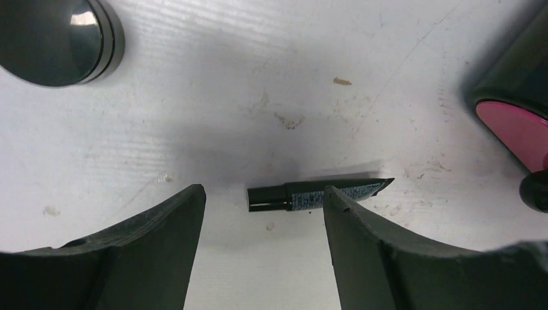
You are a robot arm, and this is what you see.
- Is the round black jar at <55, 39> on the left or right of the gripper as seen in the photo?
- Left.
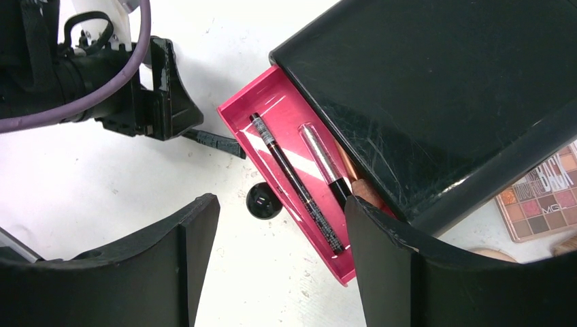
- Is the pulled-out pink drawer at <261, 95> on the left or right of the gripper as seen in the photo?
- Left.
